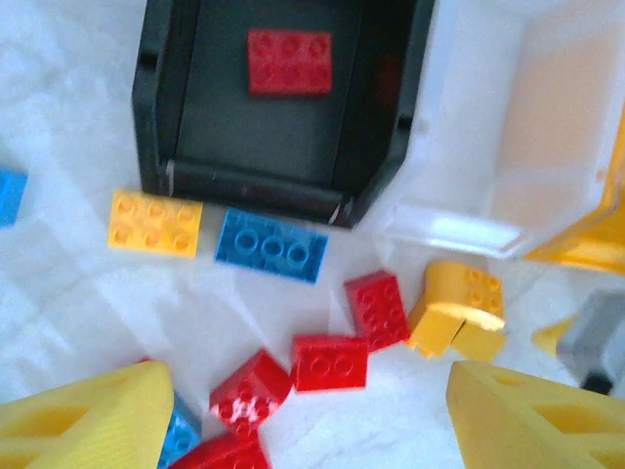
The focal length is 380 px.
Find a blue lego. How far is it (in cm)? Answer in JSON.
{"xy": [270, 245], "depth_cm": 23.1}
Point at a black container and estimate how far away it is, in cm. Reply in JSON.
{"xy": [156, 107], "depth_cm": 15.8}
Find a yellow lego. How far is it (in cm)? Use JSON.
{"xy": [154, 223], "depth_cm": 21.2}
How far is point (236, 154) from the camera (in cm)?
23.6
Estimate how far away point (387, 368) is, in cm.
28.2
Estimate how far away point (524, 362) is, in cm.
31.2
